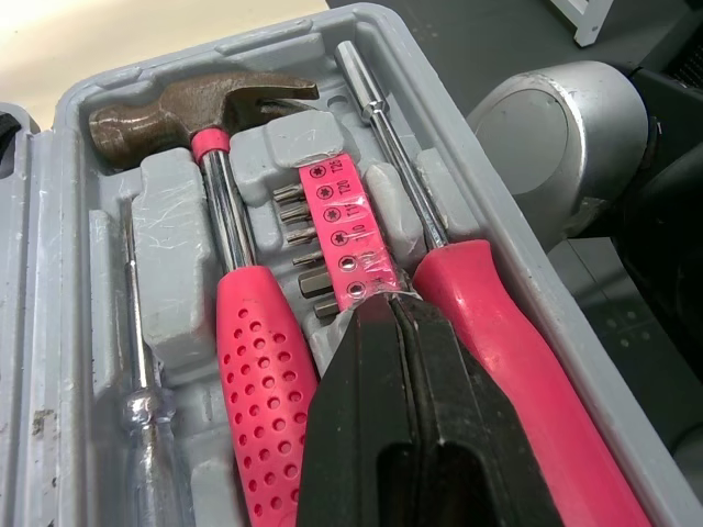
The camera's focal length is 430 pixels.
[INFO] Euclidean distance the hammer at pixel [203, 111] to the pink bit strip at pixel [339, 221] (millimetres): 61
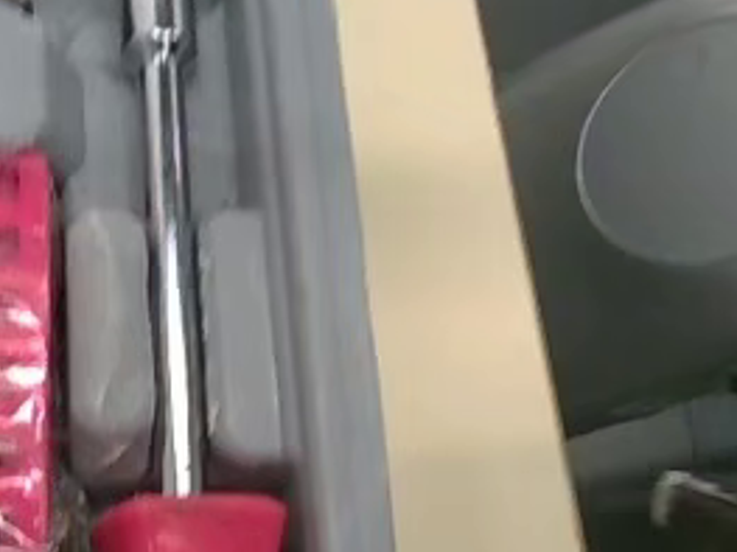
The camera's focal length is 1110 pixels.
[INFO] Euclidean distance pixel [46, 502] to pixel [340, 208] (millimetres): 47
